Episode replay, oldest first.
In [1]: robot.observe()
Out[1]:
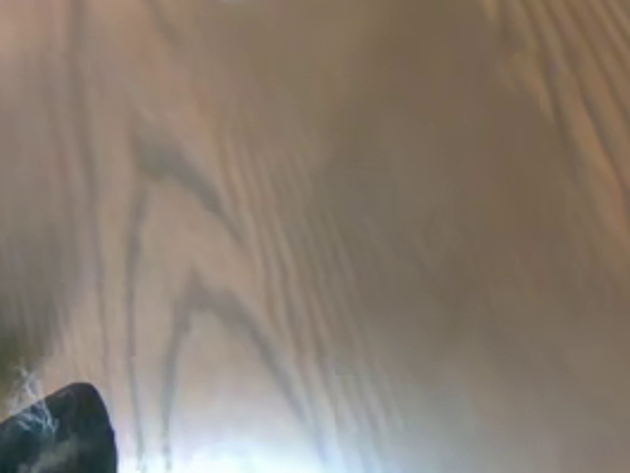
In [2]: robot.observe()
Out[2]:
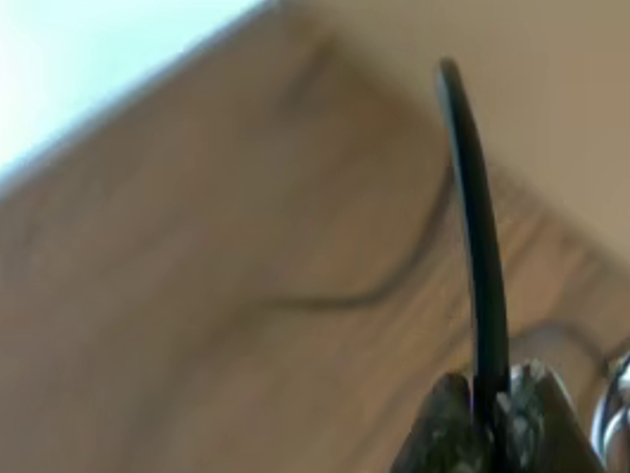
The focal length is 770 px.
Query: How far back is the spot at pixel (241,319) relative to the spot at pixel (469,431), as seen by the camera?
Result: 44.9 cm
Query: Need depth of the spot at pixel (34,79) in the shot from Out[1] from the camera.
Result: 53.9 cm
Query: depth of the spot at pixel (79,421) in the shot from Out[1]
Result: 9.8 cm
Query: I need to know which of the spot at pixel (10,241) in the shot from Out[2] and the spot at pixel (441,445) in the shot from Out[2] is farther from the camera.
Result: the spot at pixel (10,241) in the shot from Out[2]
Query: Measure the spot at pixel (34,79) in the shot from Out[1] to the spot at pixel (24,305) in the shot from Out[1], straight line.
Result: 15.4 cm
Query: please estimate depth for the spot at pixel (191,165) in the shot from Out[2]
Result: 58.5 cm
